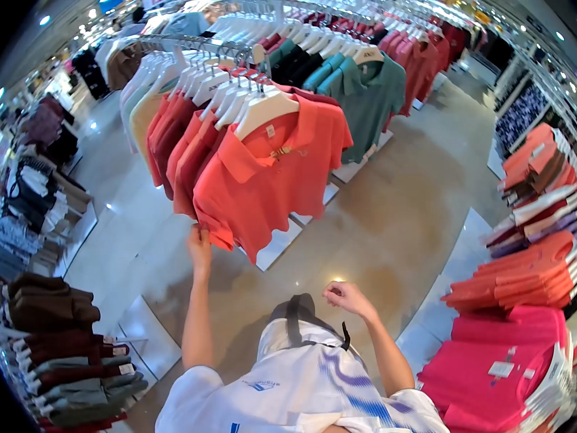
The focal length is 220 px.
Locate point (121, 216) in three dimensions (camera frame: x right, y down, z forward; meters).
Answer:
(-1.769, -0.010, 1.857)

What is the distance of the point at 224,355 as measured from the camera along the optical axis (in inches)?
50.21

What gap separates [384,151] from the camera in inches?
82.27

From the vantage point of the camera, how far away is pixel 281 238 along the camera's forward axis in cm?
160.9

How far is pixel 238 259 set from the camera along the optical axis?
4.874ft

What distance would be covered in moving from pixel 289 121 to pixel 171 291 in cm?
161.8

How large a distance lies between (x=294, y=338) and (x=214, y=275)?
106.9 centimetres

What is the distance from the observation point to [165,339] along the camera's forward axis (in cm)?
134.1

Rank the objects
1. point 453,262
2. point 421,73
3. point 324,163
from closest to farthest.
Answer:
point 324,163 → point 421,73 → point 453,262

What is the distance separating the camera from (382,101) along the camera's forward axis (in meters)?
0.708

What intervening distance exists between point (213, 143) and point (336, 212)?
1381 mm

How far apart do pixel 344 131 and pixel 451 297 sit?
953 mm

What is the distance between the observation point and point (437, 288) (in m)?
1.418

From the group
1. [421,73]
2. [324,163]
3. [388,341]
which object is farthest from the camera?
[421,73]

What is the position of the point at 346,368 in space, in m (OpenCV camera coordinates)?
(0.109, 0.306, 0.358)

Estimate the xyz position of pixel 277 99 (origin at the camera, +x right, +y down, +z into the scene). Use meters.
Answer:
(-0.024, -0.214, 0.366)

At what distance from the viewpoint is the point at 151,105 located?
0.548 meters

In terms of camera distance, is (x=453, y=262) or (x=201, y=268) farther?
(x=453, y=262)

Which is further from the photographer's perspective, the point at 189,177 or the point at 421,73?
the point at 421,73

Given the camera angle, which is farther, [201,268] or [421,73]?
[421,73]

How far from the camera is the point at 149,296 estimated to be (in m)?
1.467

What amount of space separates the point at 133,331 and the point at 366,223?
2105 millimetres

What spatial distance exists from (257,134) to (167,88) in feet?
1.414
